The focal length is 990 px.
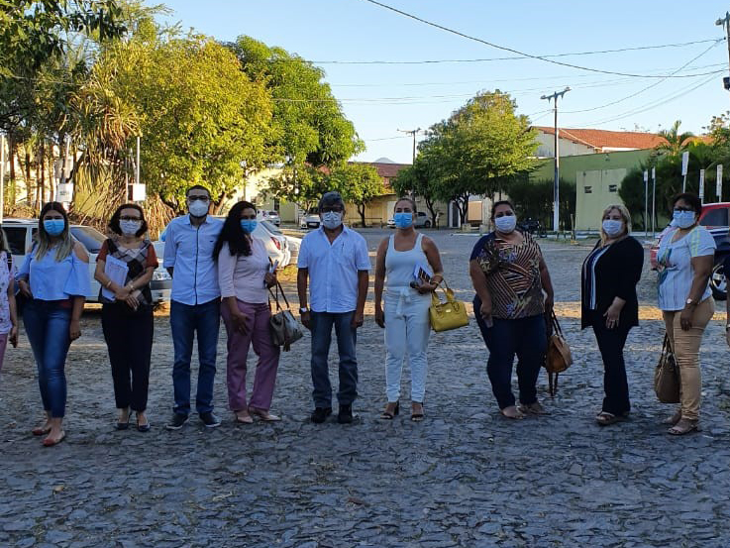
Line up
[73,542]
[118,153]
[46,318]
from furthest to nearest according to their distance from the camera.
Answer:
[118,153]
[46,318]
[73,542]

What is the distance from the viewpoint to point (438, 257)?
8.06 metres

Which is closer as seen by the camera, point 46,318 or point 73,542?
point 73,542

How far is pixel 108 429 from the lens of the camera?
7.58 metres

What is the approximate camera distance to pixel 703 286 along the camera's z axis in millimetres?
7229

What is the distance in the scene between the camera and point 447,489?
5.90m

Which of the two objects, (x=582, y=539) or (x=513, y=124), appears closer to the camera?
(x=582, y=539)

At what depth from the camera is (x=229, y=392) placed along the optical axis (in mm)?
7821

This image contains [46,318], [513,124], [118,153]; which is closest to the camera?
[46,318]

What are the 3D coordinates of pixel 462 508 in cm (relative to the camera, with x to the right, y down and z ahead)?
(54, 131, 550)

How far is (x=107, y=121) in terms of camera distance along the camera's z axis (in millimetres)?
30099

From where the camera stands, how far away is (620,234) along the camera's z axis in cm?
771

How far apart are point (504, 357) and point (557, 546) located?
3.08 metres

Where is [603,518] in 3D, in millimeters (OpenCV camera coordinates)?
(1285, 1318, 5337)

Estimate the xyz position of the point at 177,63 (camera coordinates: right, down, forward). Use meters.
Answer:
(-5.80, -6.50, 30.71)

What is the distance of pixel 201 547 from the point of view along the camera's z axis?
483cm

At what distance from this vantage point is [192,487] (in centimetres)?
592

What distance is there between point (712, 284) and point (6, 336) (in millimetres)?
12959

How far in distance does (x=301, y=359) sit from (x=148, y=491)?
5.77 meters

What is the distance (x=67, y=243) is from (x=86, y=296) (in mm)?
445

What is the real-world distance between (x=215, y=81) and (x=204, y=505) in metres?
27.0

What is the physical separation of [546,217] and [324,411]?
206 feet

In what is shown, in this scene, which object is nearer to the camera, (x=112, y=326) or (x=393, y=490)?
(x=393, y=490)
